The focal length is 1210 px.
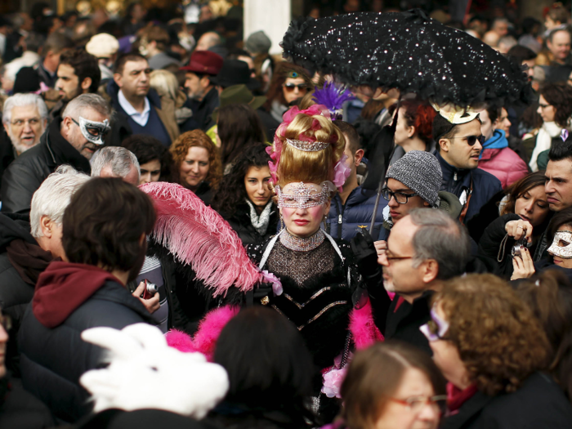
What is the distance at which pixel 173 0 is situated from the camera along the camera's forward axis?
124 ft

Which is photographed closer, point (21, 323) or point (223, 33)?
point (21, 323)

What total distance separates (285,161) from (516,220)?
4.88ft

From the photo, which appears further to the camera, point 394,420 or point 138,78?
point 138,78

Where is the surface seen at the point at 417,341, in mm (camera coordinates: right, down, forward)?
(561, 542, 5160)

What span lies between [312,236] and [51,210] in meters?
1.60

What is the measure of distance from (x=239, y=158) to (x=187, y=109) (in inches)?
208

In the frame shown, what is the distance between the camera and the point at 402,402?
139 inches

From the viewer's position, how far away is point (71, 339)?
419cm

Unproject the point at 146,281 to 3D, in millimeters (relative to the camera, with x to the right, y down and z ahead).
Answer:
(-680, 327, 5922)

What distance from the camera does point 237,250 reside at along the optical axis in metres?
6.21

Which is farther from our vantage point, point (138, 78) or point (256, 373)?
point (138, 78)

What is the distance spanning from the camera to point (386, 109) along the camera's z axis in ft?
38.5

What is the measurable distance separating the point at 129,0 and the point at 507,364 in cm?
3456

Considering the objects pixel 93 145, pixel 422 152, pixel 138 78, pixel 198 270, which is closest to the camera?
pixel 198 270

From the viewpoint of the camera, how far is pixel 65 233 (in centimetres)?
441

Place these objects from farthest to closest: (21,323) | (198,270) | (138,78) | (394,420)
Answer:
(138,78)
(198,270)
(21,323)
(394,420)

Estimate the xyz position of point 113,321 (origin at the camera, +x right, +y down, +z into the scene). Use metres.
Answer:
(-0.59, 0.36, 4.11)

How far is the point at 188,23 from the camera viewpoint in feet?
96.6

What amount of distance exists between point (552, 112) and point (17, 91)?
600 centimetres

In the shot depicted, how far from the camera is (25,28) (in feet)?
94.2

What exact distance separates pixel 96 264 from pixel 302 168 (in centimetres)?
210

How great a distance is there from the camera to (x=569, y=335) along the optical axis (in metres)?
4.27
